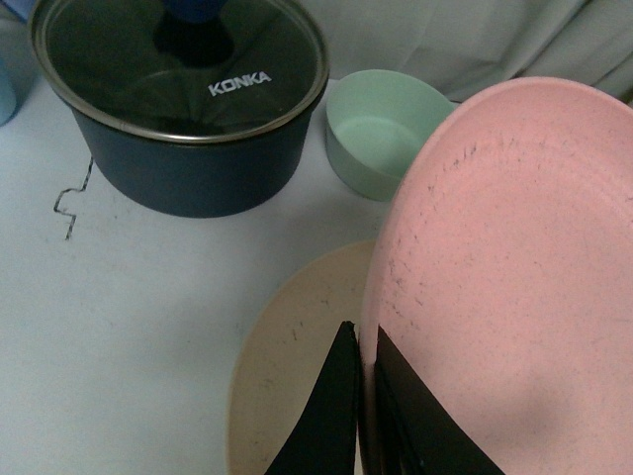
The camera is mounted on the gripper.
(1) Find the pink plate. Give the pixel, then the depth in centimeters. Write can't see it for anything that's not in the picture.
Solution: (514, 278), 14.1 centimeters
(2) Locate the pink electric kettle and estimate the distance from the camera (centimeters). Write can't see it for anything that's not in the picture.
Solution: can't see it
